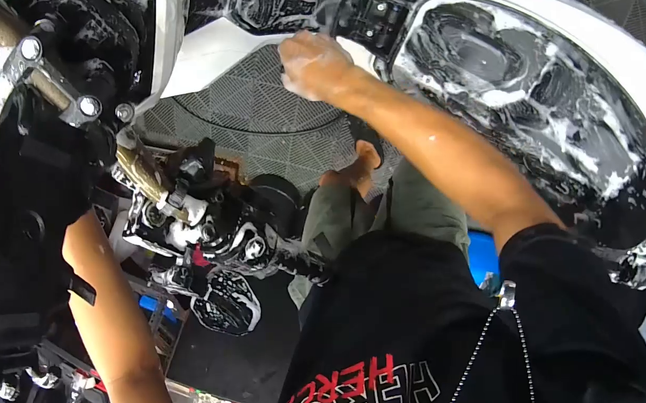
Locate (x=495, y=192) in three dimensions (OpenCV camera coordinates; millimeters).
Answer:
(176, -9, 300)

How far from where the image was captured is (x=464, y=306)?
0.246 metres

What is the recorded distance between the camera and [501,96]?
642mm

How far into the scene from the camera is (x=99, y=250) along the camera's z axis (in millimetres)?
251

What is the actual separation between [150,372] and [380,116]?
38.7 cm

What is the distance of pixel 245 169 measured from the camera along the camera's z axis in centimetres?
163.6

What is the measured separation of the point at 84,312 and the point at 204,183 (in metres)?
0.187

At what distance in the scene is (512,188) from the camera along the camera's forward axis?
292mm

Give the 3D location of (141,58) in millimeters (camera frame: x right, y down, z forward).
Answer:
(-157, -125, 231)

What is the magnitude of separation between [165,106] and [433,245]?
1431 millimetres

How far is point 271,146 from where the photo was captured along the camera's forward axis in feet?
5.011

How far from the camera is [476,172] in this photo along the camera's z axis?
1.008 ft

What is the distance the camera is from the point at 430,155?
34.2cm

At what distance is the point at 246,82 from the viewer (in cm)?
128.3

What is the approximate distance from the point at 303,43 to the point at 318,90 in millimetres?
71

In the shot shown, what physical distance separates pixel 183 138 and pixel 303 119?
674 mm

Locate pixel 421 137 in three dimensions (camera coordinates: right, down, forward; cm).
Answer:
(10.9, -7.1, 34.2)

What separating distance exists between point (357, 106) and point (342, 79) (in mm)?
37
